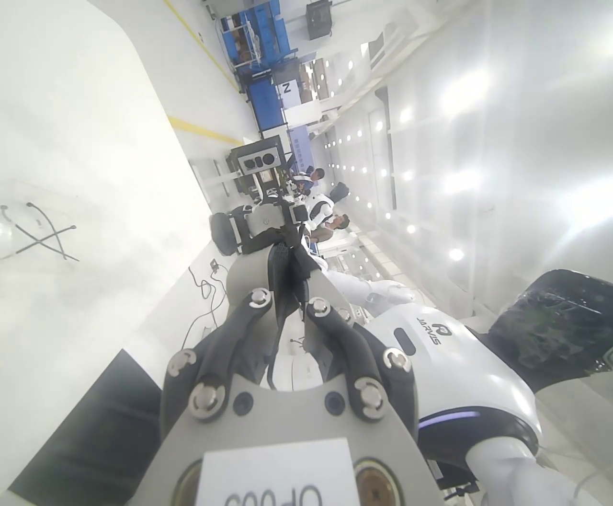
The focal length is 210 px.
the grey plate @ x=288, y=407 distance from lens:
5.8 centimetres
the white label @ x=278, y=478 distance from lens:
4.7 centimetres
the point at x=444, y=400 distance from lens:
36.8 centimetres
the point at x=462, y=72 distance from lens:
334.7 centimetres
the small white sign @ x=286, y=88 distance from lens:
549.3 centimetres
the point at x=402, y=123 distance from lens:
480.5 centimetres
